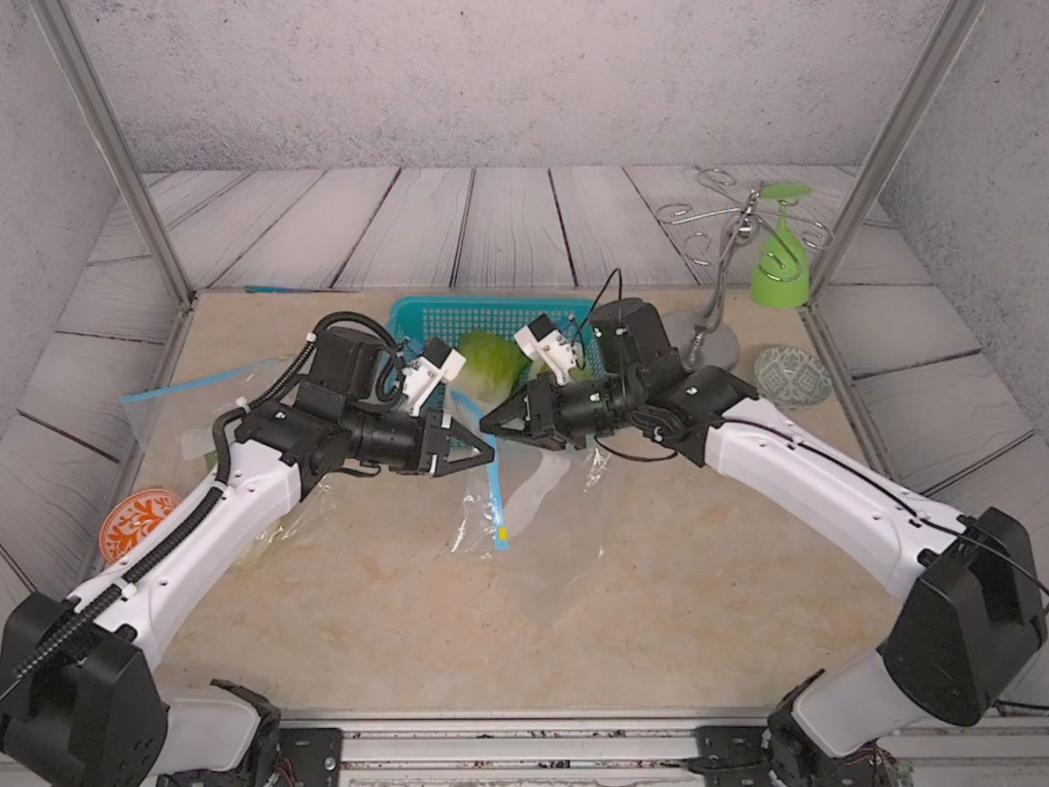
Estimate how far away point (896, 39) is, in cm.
92.5
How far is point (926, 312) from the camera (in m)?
0.96
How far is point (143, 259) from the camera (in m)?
1.15
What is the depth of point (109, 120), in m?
0.99
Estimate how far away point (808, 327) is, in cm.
120.5
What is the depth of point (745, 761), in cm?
74.2
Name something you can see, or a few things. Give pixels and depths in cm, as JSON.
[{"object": "silver metal cup rack", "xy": [728, 206], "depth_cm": 93.1}, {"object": "aluminium front rail", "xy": [437, 760], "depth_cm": 76.0}, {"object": "green plastic goblet", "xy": [782, 270], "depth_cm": 86.7}]
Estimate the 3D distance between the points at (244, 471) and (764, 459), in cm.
41.6
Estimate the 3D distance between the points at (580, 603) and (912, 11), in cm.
90.5
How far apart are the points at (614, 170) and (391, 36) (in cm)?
41.0
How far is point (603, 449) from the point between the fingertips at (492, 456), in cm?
12.3
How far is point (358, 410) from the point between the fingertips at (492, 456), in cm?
16.2
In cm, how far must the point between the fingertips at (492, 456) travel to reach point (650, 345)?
21.5
